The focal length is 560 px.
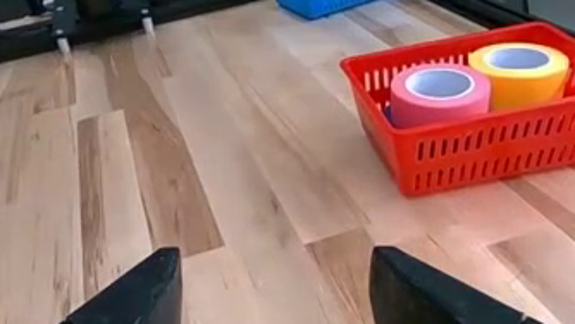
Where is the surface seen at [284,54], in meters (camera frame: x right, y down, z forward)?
(-0.005, -0.110, 0.579)

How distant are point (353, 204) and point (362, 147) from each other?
6.9 cm

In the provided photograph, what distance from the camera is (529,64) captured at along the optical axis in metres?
0.387

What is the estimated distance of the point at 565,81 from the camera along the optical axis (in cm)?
37.6

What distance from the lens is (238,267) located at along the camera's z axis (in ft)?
1.059

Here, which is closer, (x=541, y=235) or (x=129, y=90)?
(x=541, y=235)

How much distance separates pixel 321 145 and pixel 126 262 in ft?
0.557

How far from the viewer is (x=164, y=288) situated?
0.086 metres

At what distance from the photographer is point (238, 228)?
0.352 m

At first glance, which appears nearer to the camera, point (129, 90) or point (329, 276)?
point (329, 276)

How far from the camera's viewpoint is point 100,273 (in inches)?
12.96

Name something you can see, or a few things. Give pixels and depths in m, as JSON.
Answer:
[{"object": "yellow tape", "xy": [517, 69], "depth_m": 0.372}, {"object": "pink tape", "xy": [439, 90], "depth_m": 0.372}]

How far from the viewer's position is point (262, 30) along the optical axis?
2.139ft

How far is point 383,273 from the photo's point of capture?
100 mm

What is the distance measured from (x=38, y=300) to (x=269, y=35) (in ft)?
1.340

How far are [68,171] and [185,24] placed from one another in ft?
1.062

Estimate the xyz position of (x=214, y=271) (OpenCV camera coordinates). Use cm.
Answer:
(-4.3, 6.4, 32.2)

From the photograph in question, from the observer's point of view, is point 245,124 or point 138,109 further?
point 138,109
